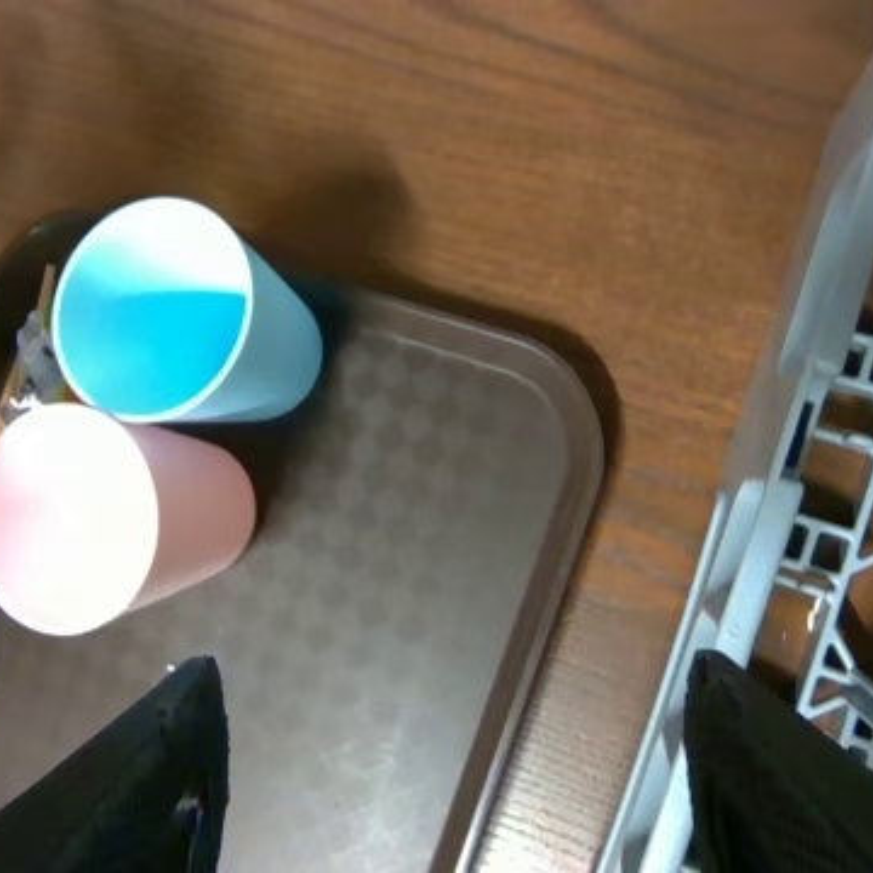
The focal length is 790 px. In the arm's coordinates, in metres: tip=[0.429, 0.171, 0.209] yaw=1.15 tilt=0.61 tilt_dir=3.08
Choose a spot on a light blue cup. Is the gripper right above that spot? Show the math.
Light blue cup: pixel (187, 331)
Spot straight below the gripper: (601, 600)
Gap right in the picture ≈ -0.160 m
Gap up in the picture ≈ 0.106 m
Picture right, in the arm's axes = (cos(yaw), sin(yaw)) = (cos(1.15), sin(1.15)) = (0.408, 0.913)
Picture up, in the arm's axes = (-sin(yaw), cos(yaw)) = (-0.913, 0.408)
Move = gap right × picture right + gap up × picture up = -0.160 × (0.408, 0.913) + 0.106 × (-0.913, 0.408) = (-0.162, -0.103) m
Goal = tip + move = (0.429, 0.171) + (-0.162, -0.103) = (0.267, 0.068) m
Length of the move = √((-0.162)² + (-0.103)²) = 0.192 m
Lined up (within 0.02 m)? 0.192 ≥ 0.02, so no
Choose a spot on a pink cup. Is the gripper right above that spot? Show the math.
Pink cup: pixel (112, 505)
Spot straight below the gripper: (601, 600)
Gap right in the picture ≈ -0.153 m
Gap up in the picture ≈ 0.033 m
Picture right, in the arm's axes = (cos(yaw), sin(yaw)) = (cos(1.15), sin(1.15)) = (0.408, 0.913)
Picture up, in the arm's axes = (-sin(yaw), cos(yaw)) = (-0.913, 0.408)
Move = gap right × picture right + gap up × picture up = -0.153 × (0.408, 0.913) + 0.033 × (-0.913, 0.408) = (-0.093, -0.126) m
Goal = tip + move = (0.429, 0.171) + (-0.093, -0.126) = (0.336, 0.045) m
Length of the move = √((-0.093)² + (-0.126)²) = 0.157 m
Lined up (within 0.02 m)? 0.157 ≥ 0.02, so no
